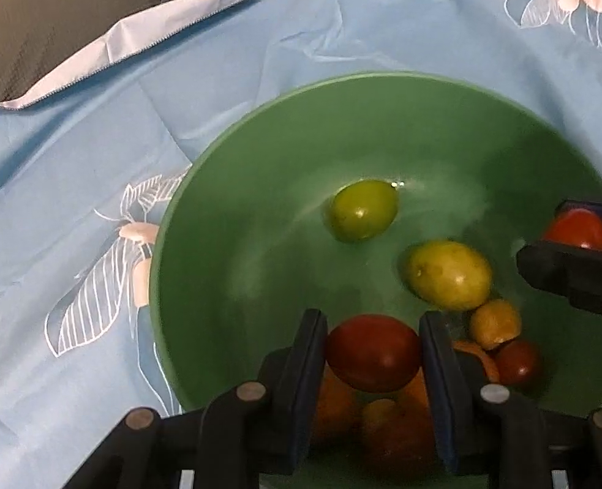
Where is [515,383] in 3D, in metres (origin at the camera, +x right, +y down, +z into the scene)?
(0.096, 0.067, 0.144)

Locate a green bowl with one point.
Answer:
(229, 219)

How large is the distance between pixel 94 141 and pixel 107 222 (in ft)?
0.41

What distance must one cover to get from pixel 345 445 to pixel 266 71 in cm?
28.1

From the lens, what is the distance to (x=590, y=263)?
83 millimetres

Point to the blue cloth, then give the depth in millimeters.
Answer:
(68, 207), 291 millimeters

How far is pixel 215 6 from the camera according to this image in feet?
1.21

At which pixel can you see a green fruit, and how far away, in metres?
[364,209], 0.205 metres

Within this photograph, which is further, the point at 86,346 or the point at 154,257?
the point at 86,346

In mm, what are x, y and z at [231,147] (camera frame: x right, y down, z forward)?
(-36, -48, 182)

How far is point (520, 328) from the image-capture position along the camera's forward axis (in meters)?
0.17

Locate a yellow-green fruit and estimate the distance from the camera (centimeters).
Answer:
[448, 272], 17.2 centimeters

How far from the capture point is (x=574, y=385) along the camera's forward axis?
0.12 m

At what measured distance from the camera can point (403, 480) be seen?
120mm

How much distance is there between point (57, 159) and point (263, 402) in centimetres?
38.7

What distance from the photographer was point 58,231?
0.28 m

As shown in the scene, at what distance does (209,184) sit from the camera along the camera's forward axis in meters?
0.18

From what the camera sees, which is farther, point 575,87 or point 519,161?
point 575,87

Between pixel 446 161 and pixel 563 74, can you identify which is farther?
pixel 563 74

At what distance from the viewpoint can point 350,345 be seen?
11.0 cm

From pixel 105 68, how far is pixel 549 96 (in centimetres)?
47.0

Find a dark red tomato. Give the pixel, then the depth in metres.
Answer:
[373, 352], 0.106 metres
